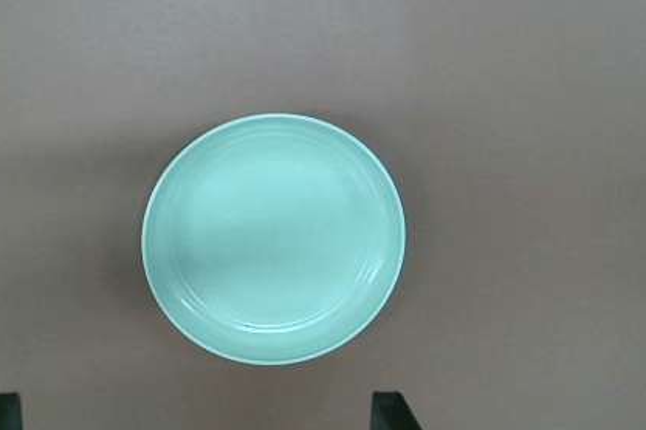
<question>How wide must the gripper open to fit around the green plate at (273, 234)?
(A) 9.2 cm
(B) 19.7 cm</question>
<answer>B</answer>
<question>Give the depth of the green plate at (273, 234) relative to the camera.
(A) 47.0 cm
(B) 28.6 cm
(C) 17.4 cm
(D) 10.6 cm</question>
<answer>A</answer>
